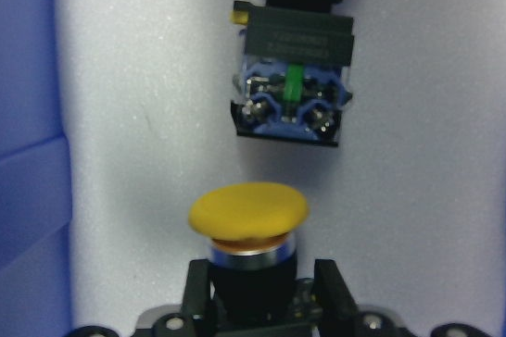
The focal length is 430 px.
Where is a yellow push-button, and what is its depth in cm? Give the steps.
Pixel: (247, 211)
Opposite edges: (189, 217), (306, 205)
Size in the image = sqrt((306 - 189)**2 + (217 - 205)**2) = 118 px
Actual size ~ 4.0 cm
Depth = focal length * actual size / size in the image = 430 * 4.0 / 118 = 14.6 cm
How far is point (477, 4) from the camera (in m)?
0.15
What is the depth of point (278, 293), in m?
0.14
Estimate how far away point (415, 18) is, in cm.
15.5
